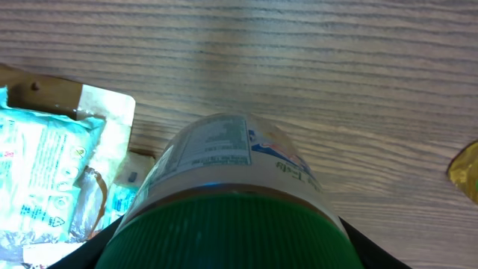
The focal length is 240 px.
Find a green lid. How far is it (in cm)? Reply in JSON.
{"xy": [229, 230], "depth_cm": 5.2}
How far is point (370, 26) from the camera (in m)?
0.194
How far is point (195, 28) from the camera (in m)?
0.191
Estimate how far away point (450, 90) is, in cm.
21.8
